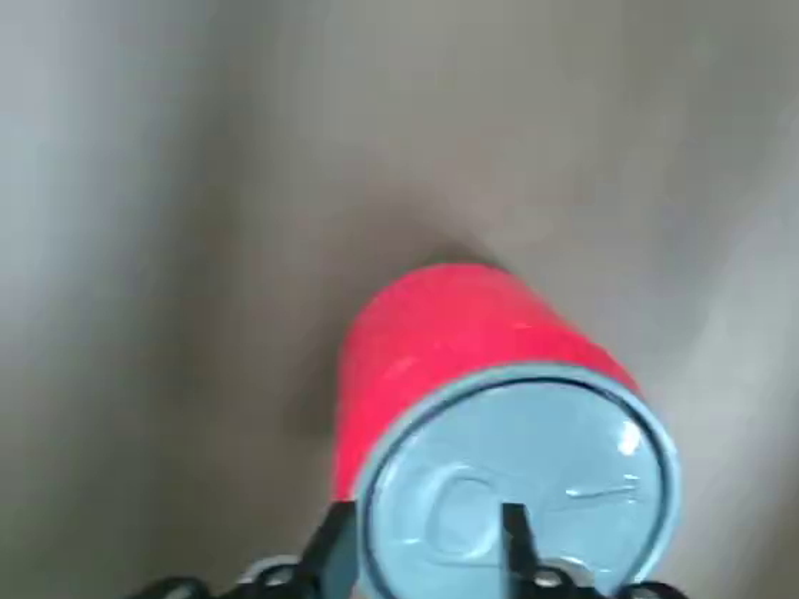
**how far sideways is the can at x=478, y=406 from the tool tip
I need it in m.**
right by 0.015 m

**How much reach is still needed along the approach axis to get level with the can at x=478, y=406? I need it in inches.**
3.7 in

